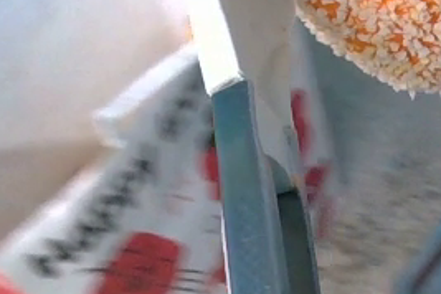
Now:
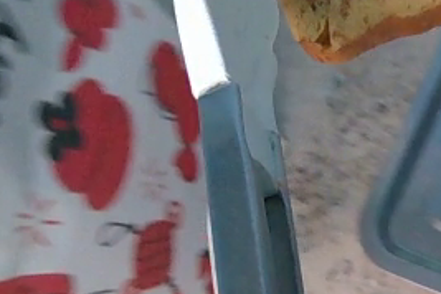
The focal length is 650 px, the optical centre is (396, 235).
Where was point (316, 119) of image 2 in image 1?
[372, 189]
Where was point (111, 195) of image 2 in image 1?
hidden
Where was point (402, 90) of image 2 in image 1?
out of view
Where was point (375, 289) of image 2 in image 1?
out of view
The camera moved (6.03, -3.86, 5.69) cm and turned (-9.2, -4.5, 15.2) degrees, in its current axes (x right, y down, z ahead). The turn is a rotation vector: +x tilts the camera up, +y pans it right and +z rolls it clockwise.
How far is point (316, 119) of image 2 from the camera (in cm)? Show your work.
Same point in image 1: (372, 189)
Lens distortion: small
Without the rotation = (372, 189) rotated by (9.2, 4.5, -15.2) degrees = (397, 85)
Shift in x = 397 - 316 = 81 px
Pixels from centre = 397 - 396 = 1 px
Depth = (focal length * move right - pixels from centre * move ahead) / shift = (650 * 6.03 - 1 * 5.69) / 81 = (3919.5 - 5.69) / 81 = 3913.81 / 81 = 48.3 cm
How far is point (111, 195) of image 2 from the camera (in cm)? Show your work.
Same point in image 1: hidden, so can't triangulate
Depth ~ 30.4 cm
